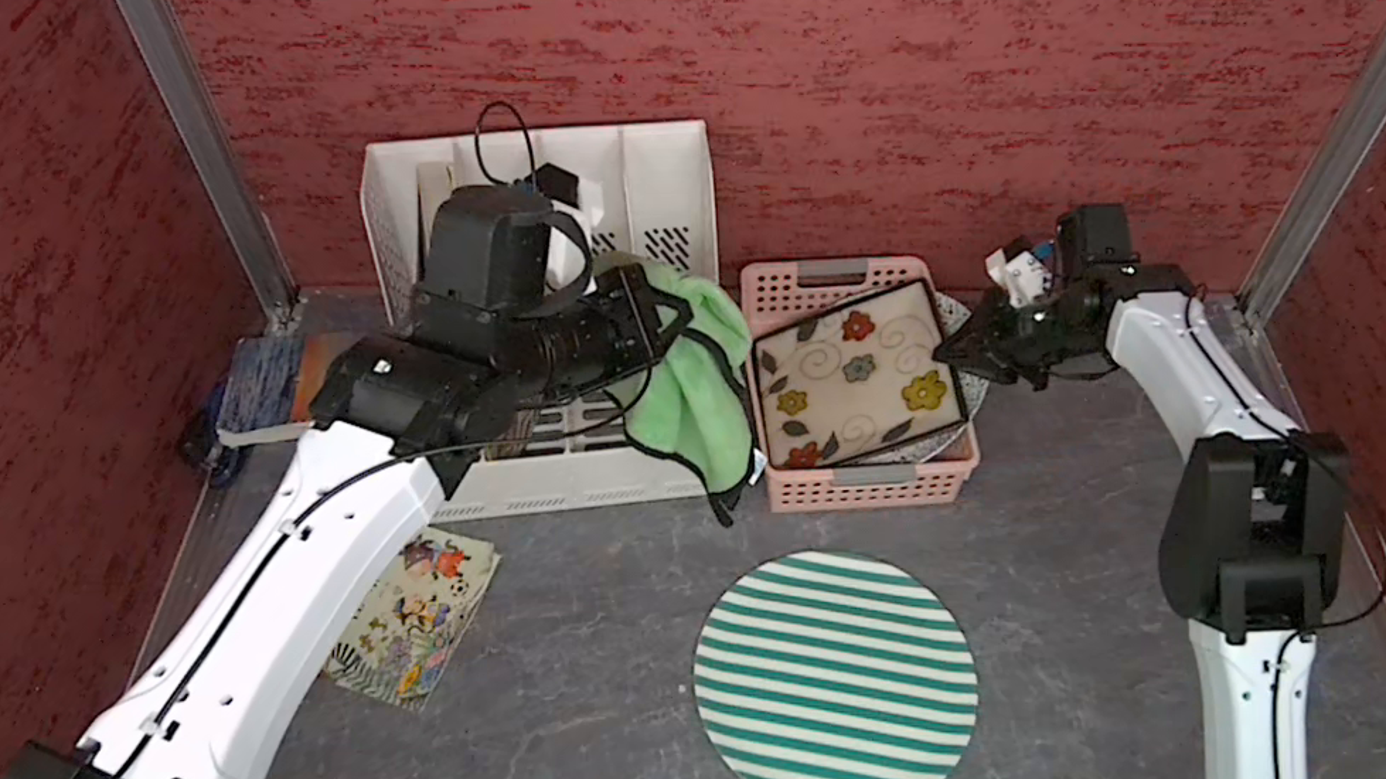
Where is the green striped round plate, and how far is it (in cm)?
(831, 686), 92.4 cm
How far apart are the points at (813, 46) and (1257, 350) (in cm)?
67.7
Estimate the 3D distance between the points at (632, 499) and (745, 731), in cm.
26.5
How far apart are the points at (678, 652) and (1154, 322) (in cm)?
49.8
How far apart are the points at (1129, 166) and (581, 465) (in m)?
0.681
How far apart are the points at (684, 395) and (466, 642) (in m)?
0.362
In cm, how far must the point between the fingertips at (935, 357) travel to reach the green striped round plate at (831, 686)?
34.6
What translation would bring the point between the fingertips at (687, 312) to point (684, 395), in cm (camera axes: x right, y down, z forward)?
-0.3, 6.1, 2.3
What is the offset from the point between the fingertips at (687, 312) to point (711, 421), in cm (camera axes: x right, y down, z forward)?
1.7, 8.0, 2.5
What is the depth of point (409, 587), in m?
0.979
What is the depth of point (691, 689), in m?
0.914
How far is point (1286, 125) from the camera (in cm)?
109.1
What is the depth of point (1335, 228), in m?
1.132
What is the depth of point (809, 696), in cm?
91.8
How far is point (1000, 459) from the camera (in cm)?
107.9
